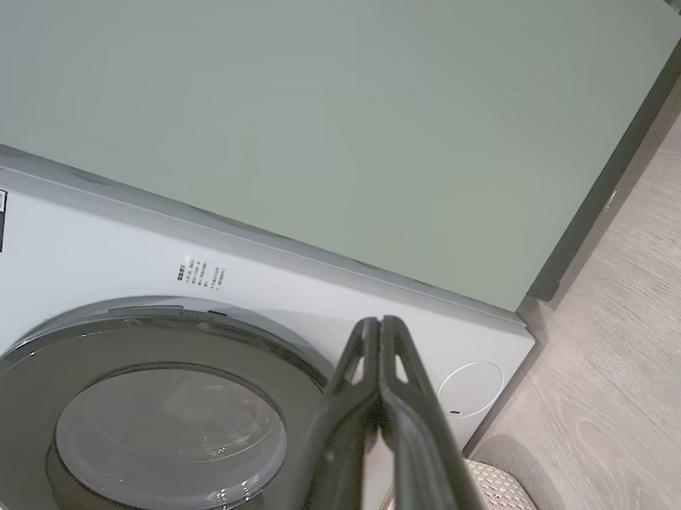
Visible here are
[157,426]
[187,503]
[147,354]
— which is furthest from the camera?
[187,503]

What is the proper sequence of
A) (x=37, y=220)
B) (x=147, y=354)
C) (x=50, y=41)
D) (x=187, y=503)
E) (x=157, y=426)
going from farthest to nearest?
(x=187, y=503), (x=157, y=426), (x=147, y=354), (x=37, y=220), (x=50, y=41)

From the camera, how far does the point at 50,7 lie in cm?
39.3

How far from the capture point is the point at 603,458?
47.2 cm

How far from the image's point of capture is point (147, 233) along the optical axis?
465 mm

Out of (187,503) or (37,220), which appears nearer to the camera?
(37,220)

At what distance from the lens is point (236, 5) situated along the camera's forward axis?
0.412 metres

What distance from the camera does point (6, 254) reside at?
456 millimetres

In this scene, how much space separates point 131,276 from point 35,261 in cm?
9.4

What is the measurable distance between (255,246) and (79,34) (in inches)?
9.85

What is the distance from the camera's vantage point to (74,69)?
16.28 inches

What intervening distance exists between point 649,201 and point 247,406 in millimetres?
644

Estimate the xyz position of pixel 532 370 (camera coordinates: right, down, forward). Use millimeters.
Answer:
(314, 189, 637)

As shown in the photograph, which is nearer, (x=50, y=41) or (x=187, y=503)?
(x=50, y=41)

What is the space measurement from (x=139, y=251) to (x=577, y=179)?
541 millimetres

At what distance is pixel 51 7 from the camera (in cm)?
39.3

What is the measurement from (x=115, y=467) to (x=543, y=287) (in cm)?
71.1

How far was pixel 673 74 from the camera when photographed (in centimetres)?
51.9

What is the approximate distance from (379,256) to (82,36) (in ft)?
1.199

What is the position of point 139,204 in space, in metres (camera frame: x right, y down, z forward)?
(-0.216, -0.053, 0.471)

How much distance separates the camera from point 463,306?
1.916 ft

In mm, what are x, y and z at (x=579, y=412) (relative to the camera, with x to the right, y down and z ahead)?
(333, 220, 529)

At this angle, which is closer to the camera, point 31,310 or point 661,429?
point 661,429
